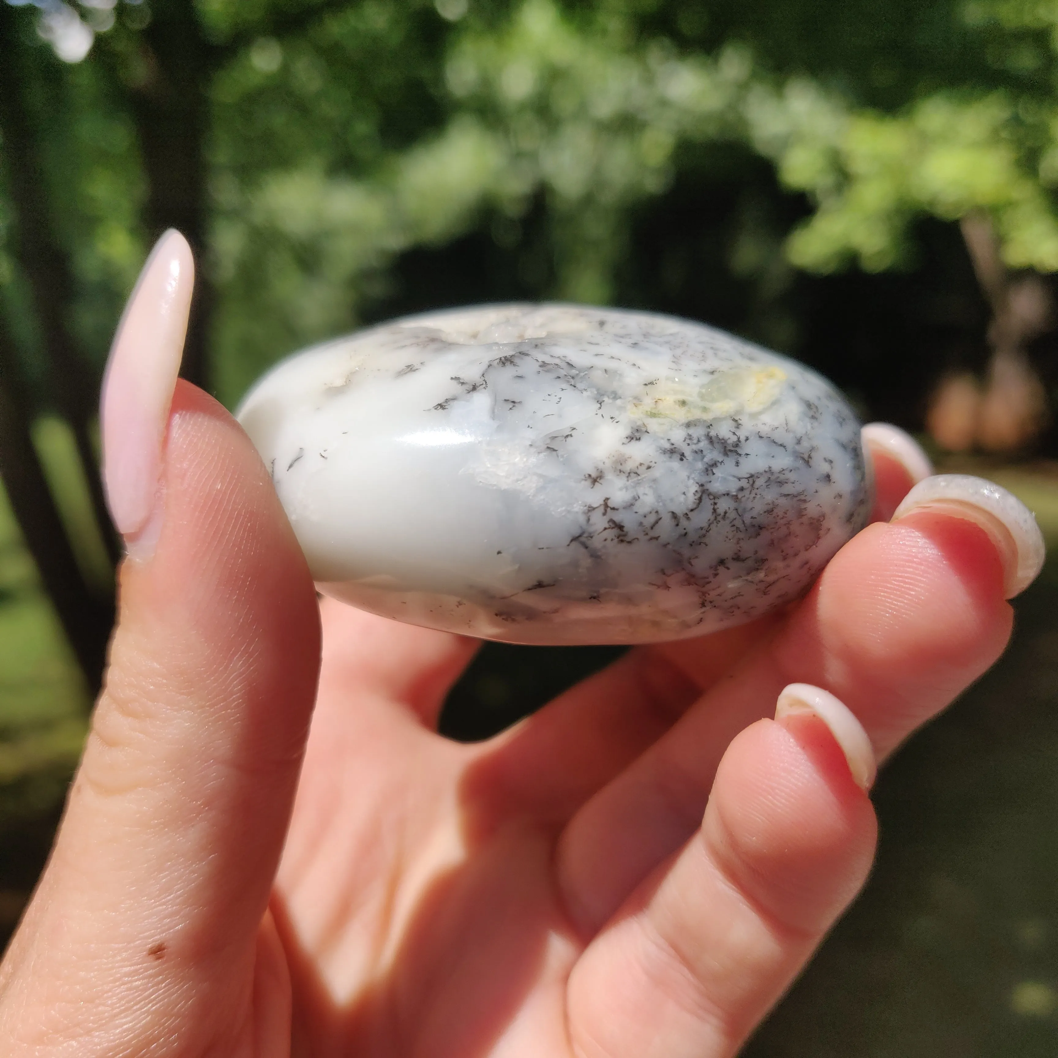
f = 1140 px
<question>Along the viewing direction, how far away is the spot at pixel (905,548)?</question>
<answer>10.4 centimetres</answer>
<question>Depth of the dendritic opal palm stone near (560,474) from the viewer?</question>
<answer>10.1 centimetres</answer>
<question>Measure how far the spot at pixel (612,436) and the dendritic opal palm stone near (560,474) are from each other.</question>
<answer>0.6 centimetres</answer>
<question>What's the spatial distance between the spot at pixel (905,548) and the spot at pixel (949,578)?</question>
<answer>0.5 centimetres</answer>
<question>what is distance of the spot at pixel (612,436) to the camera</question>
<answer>10.3 centimetres</answer>
